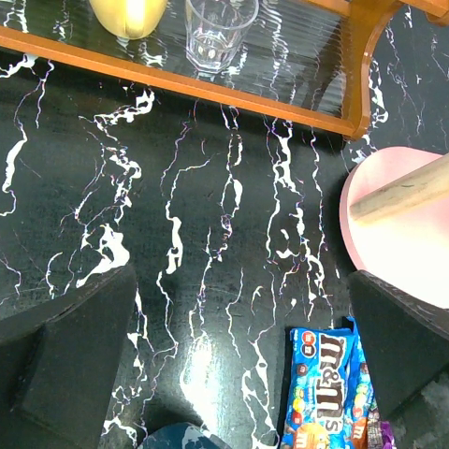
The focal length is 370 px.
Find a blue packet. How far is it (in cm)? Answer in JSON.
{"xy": [321, 351], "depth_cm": 32.6}
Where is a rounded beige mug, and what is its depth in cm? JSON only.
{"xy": [130, 19], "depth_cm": 31.1}
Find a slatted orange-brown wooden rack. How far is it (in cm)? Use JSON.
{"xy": [298, 69], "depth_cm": 42.6}
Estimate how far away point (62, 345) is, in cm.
8.4
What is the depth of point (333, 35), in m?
0.458
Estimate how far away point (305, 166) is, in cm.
39.7
